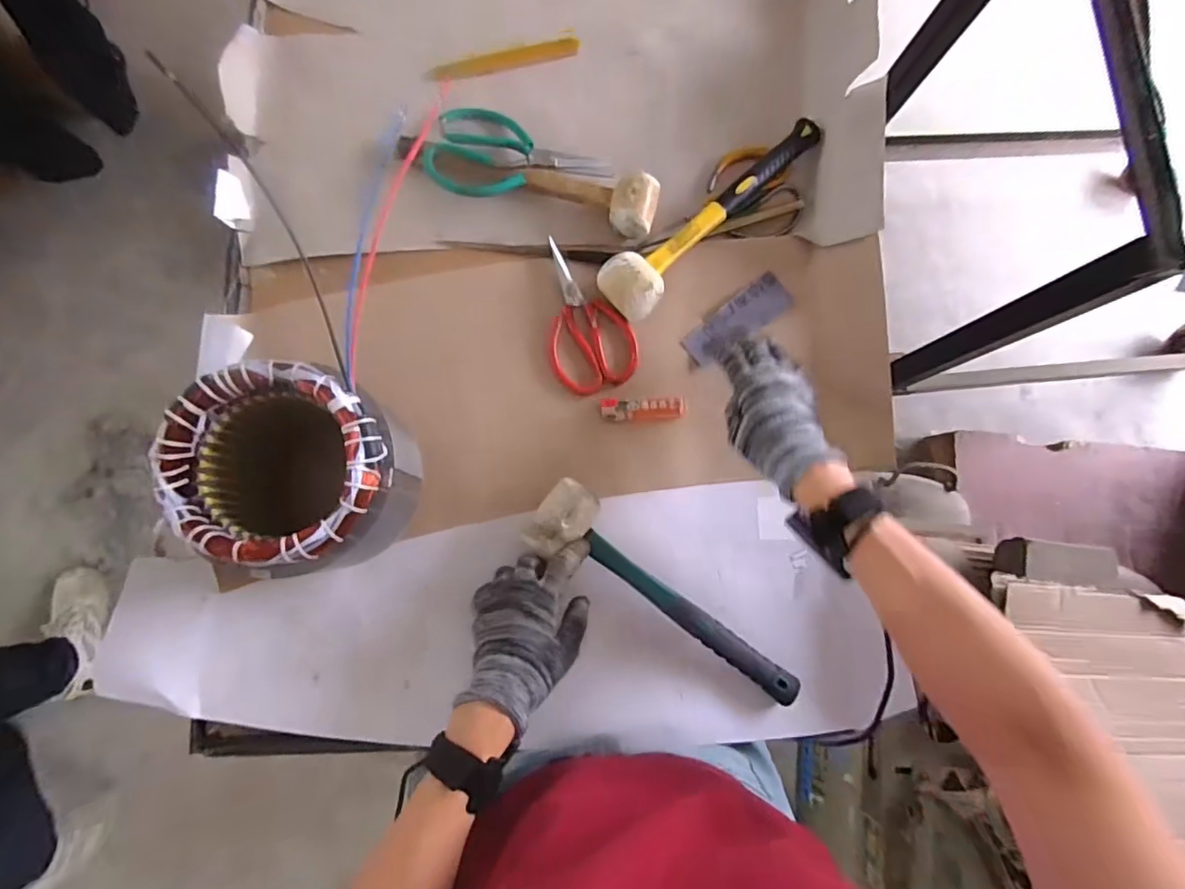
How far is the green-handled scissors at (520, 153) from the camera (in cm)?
57.8
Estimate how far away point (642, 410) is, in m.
0.558
